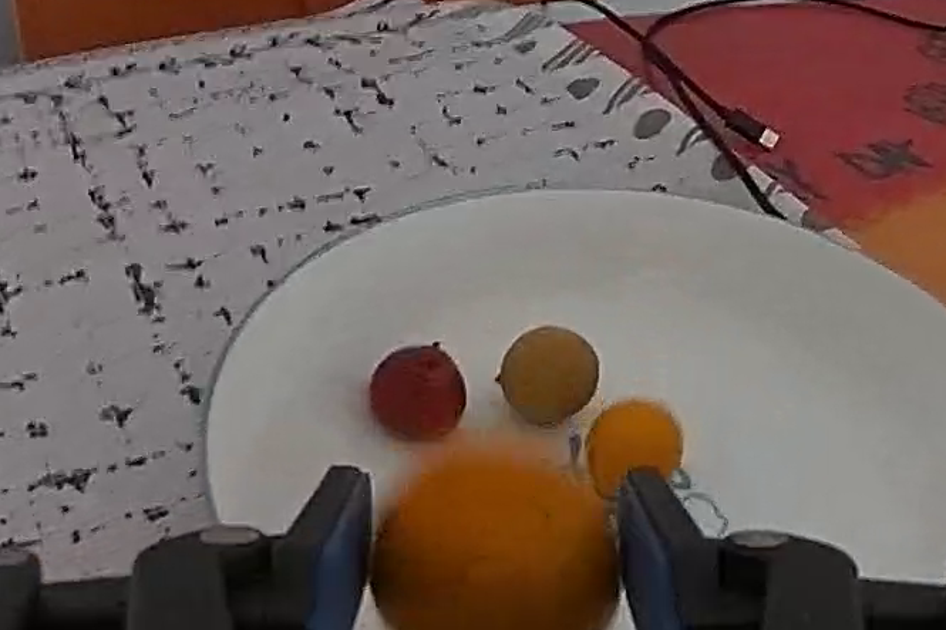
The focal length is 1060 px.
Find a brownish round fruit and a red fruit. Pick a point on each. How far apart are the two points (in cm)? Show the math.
Brownish round fruit: pixel (549, 376), depth ≈ 26.6 cm
Red fruit: pixel (417, 387), depth ≈ 26.0 cm
Gap across the image ≈ 3.3 cm
Depth gap = 26.6 − 26.0 = 0.6 cm
Total distance = √(gap across the image² + depth gap²) = √(3.3² + 0.6²) = 3.4 cm
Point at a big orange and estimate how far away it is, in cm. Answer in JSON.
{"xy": [500, 561], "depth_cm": 12.4}
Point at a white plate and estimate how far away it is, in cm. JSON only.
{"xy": [869, 316], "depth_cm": 29.4}
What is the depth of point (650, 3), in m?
0.628
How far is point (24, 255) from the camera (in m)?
0.331
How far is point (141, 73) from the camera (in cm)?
46.3
